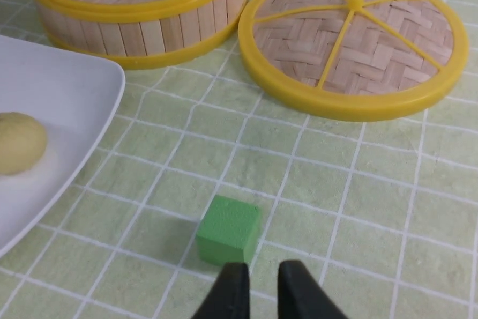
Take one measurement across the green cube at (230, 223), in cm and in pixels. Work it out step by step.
Real span ≈ 4.7 cm
Edges: (219, 265), (237, 200)
Span in the image = √((237 - 219)² + (265 - 200)²) = 67 px
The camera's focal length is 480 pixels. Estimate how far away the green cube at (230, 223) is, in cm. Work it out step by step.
Depth = focal length · real span / span in the image = 480 · 4.7 / 67 = 33.7 cm
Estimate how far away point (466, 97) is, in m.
0.46
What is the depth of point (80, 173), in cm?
39.9
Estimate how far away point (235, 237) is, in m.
0.32
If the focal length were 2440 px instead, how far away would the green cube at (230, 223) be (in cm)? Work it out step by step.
Depth = focal length · real span / span in the image = 2440 · 4.7 / 67 = 171.2 cm
